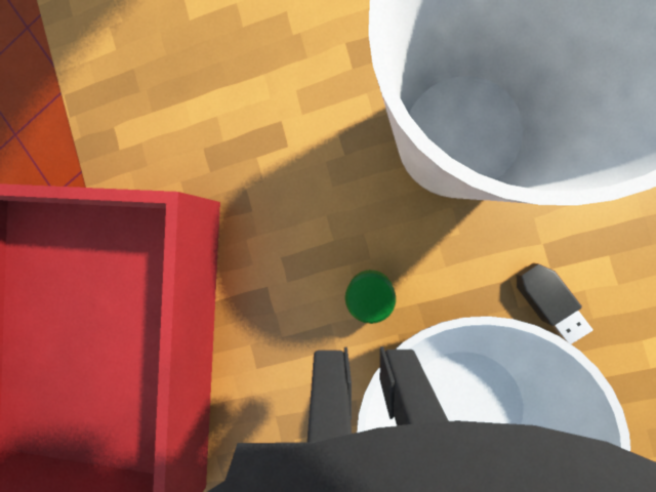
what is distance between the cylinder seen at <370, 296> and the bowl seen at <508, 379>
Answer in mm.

78

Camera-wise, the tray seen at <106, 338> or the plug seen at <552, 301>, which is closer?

plug

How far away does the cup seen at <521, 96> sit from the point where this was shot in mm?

153

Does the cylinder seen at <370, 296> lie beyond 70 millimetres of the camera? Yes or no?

yes

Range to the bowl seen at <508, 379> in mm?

161

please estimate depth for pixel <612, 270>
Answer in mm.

158

